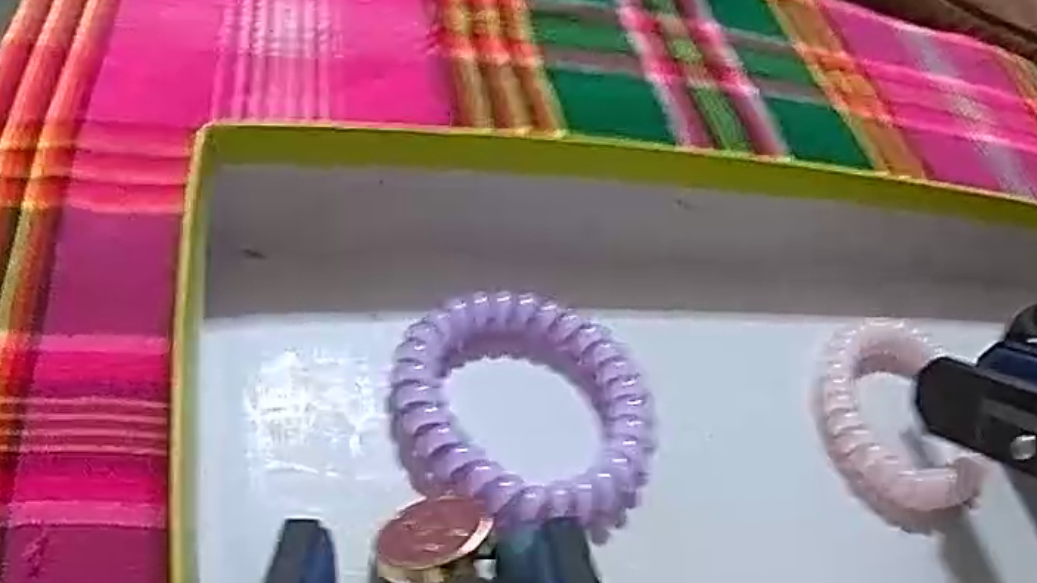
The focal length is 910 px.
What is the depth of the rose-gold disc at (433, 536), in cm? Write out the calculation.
Physical size ≈ 2.1 cm
Opposite edges: (381, 576), (477, 503)
Size in pixels = sqrt((477 - 381)^2 + (576 - 503)^2) = 121 px
Depth = focal length * physical size / size in pixels = 910 * 2.1 / 121 = 15.8 cm
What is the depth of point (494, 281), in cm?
19.7
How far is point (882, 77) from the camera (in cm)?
32.2
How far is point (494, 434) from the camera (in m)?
0.175
